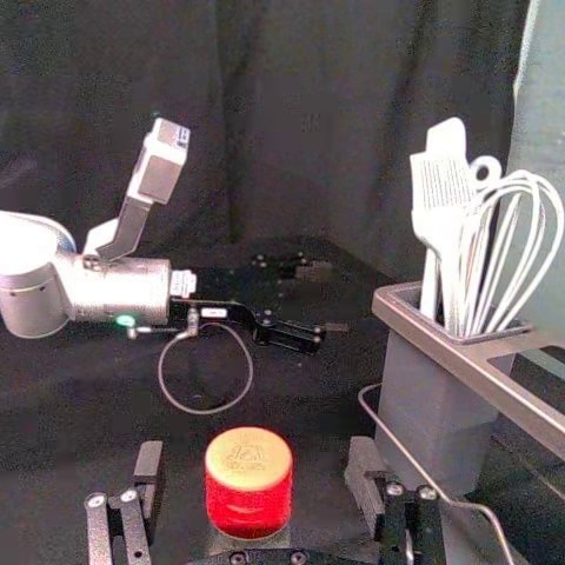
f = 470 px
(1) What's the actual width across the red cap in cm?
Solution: 2.9 centimetres
